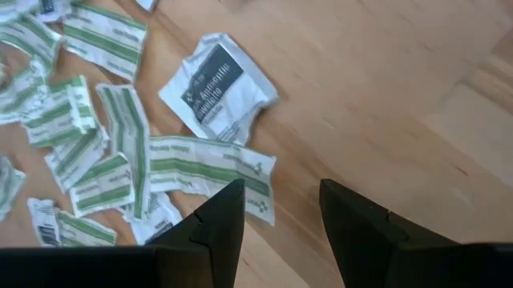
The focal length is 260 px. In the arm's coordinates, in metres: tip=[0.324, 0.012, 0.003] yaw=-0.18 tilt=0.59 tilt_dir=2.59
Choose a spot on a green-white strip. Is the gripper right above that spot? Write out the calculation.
Green-white strip: pixel (209, 170)
Going straight down, the gripper lands at: (296, 182)
Error right in the image ≈ -0.047 m
Error up in the image ≈ 0.001 m
Image right, in the arm's axes = (cos(yaw), sin(yaw)) = (cos(-0.18), sin(-0.18)) = (0.984, -0.179)
Image up, in the arm's axes = (-sin(yaw), cos(yaw)) = (0.179, 0.984)
Move = error right × image right + error up × image up = -0.047 × (0.984, -0.179) + 0.001 × (0.179, 0.984) = (-0.046, 0.009) m
Goal = tip + move = (0.324, 0.012) + (-0.046, 0.009) = (0.278, 0.021) m
Distance to move = √((-0.046)² + 0.009²) = 0.047 m
Lined up (within 0.02 m)? 0.047 ≥ 0.02, so no
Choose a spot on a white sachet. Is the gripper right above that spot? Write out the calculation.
White sachet: pixel (218, 90)
Going straight down, the gripper lands at: (296, 182)
Error right in the image ≈ -0.040 m
Error up in the image ≈ 0.041 m
Image right, in the arm's axes = (cos(yaw), sin(yaw)) = (cos(-0.18), sin(-0.18)) = (0.984, -0.179)
Image up, in the arm's axes = (-sin(yaw), cos(yaw)) = (0.179, 0.984)
Move = error right × image right + error up × image up = -0.040 × (0.984, -0.179) + 0.041 × (0.179, 0.984) = (-0.032, 0.048) m
Goal = tip + move = (0.324, 0.012) + (-0.032, 0.048) = (0.292, 0.060) m
Distance to move = √((-0.032)² + 0.048²) = 0.058 m
Lined up (within 0.02 m)? 0.058 ≥ 0.02, so no
